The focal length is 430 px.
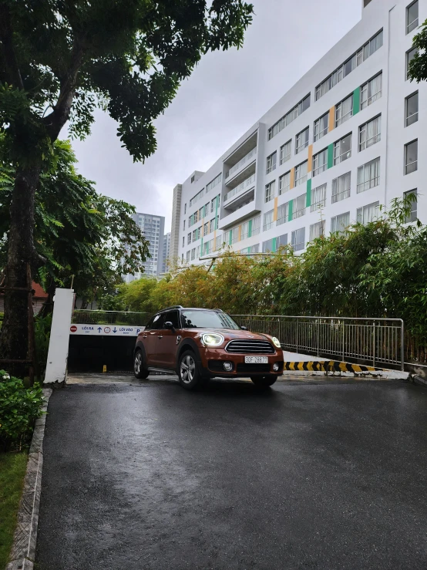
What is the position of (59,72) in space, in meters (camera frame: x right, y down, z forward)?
(-3.72, -5.13, 10.52)

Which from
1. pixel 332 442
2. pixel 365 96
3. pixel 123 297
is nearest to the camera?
pixel 332 442

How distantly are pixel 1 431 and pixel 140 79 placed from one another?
10259 mm

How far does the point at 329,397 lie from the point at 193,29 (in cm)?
925

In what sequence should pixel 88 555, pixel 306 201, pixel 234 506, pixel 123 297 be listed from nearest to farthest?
pixel 88 555 → pixel 234 506 → pixel 306 201 → pixel 123 297

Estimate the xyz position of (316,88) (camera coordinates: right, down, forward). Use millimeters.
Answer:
(7797, -14893, 32938)

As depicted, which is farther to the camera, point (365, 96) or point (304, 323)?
point (365, 96)

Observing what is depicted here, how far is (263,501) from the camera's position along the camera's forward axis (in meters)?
3.44

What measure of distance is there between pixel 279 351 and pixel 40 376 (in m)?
5.54

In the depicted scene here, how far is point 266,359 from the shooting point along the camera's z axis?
26.8ft

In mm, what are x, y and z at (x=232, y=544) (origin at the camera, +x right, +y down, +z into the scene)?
(121, 1665, 2795)

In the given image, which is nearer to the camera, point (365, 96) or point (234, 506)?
point (234, 506)

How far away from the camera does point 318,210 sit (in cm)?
3127

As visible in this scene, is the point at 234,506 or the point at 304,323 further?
the point at 304,323

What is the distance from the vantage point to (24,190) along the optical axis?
380 inches

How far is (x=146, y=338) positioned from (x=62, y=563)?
8.42 meters

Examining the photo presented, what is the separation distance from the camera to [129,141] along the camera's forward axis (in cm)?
1178

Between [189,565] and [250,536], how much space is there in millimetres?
509

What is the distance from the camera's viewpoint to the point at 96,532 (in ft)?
9.62

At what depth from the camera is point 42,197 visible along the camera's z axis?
1402cm

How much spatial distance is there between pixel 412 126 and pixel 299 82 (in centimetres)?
1519

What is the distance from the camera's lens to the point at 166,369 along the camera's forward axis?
9.67 metres

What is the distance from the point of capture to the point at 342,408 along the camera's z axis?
7.16 meters
